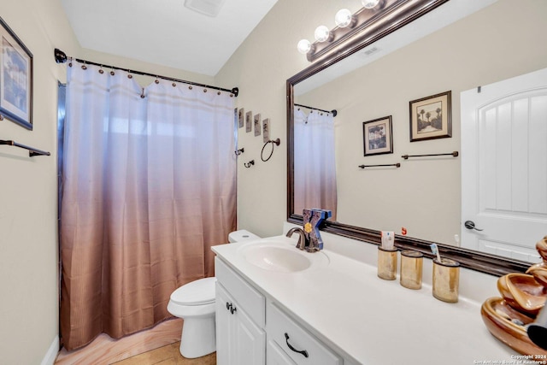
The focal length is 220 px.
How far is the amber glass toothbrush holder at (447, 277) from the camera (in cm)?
67.9
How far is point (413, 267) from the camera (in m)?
0.77
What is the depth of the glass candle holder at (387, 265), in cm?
83.8
